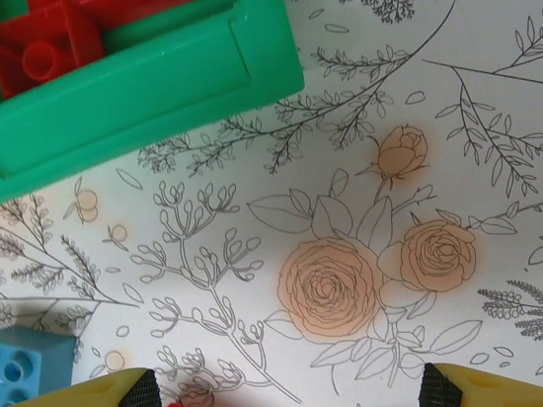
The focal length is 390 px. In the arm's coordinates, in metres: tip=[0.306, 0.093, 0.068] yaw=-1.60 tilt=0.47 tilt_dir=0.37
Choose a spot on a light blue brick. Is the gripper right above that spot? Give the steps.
Light blue brick: at (11, 366)
Going straight down, the gripper lands at: (316, 328)
Offset right in the picture ≈ -0.118 m
Offset up in the picture ≈ -0.013 m
Picture right, in the arm's axes = (cos(yaw), sin(yaw)) = (cos(-1.60), sin(-1.60)) = (-0.029, -1.000)
Picture up, in the arm's axes = (-sin(yaw), cos(yaw)) = (1.000, -0.029)
Move = offset right × picture right + offset up × picture up = -0.118 × (-0.029, -1.000) + (-0.013) × (1.000, -0.029) = (-0.010, 0.118) m
Target = tip + move = (0.306, 0.093) + (-0.010, 0.118) = (0.296, 0.211) m
Distance to move = √((-0.010)² + 0.118²) = 0.118 m
Lined up (within 0.02 m)? 0.118 ≥ 0.02, so no
